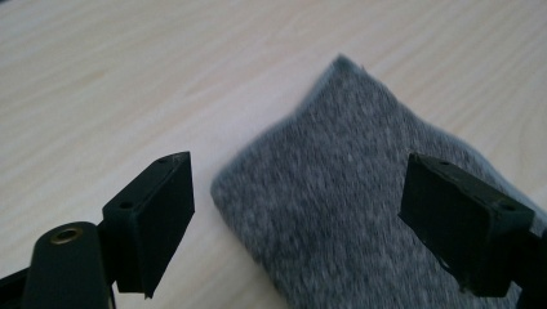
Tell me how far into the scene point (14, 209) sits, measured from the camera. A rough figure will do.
0.17 metres
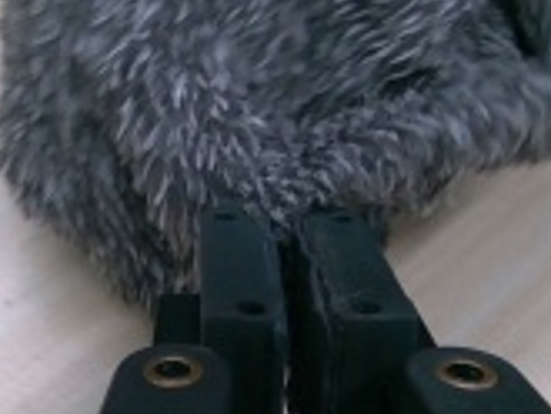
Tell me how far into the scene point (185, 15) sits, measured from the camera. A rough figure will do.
0.12 metres
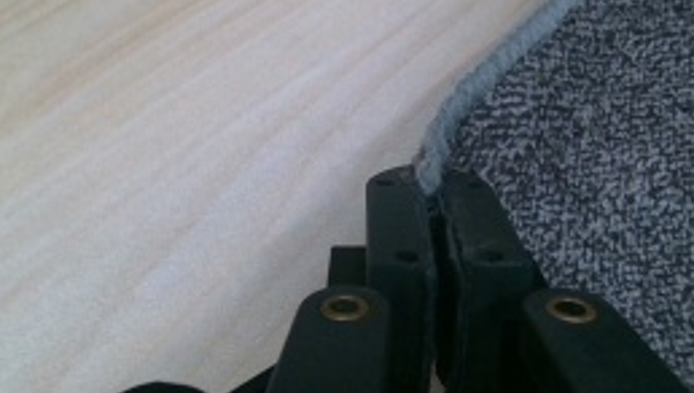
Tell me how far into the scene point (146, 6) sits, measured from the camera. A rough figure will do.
0.16 metres
